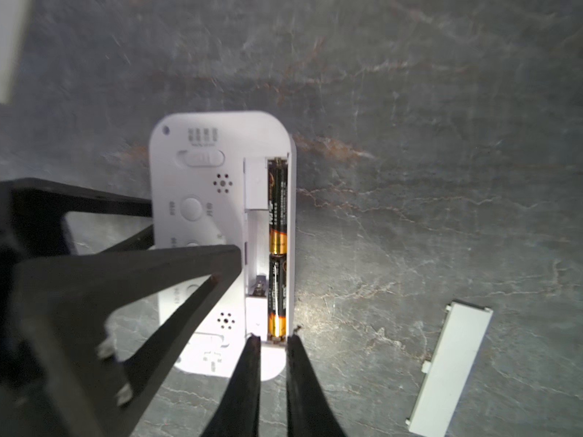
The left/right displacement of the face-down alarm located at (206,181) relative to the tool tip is 0.033 metres left.
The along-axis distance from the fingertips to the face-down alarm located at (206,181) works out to 0.054 metres.
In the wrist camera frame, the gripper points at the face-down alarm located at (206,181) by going up.
